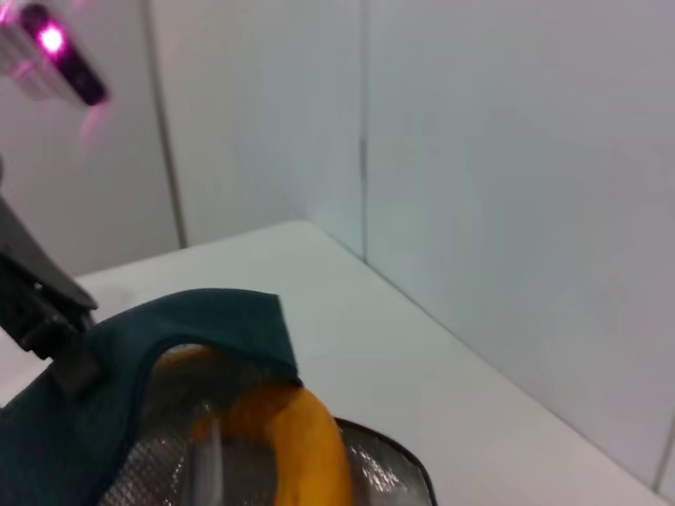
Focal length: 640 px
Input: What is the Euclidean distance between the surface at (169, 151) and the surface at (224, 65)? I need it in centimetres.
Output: 48.0 centimeters
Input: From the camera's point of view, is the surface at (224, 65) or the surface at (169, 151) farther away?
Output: The surface at (169, 151)
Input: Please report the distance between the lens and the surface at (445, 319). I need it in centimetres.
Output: 61.8 centimeters
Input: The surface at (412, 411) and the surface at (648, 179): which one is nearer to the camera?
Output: The surface at (648, 179)
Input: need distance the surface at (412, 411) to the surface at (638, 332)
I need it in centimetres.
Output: 18.8 centimeters
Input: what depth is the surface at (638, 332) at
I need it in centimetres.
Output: 43.3 centimeters
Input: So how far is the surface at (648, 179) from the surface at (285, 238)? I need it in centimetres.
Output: 46.2 centimeters
